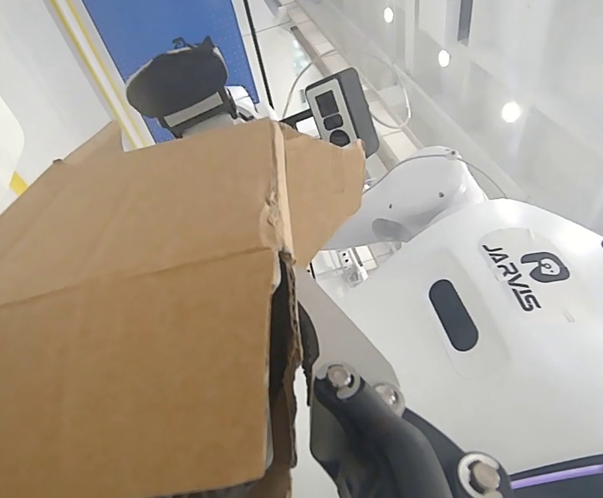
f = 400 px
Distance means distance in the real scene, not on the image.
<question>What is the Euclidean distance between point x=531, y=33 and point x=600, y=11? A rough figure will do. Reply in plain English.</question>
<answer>Point x=531, y=33 and point x=600, y=11 sit about 0.8 meters from each other.</answer>
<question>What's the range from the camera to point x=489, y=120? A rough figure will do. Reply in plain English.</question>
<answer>Point x=489, y=120 appears at a camera distance of 5.3 meters.</answer>
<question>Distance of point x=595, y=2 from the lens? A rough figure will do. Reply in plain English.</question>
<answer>The range from the camera to point x=595, y=2 is 3.7 meters.</answer>
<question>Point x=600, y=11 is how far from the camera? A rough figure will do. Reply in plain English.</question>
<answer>Relative to the camera, point x=600, y=11 sits at a depth of 3.7 meters.</answer>
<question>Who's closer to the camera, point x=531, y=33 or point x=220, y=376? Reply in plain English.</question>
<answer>Between point x=531, y=33 and point x=220, y=376, the one more in the foreground is point x=220, y=376.</answer>
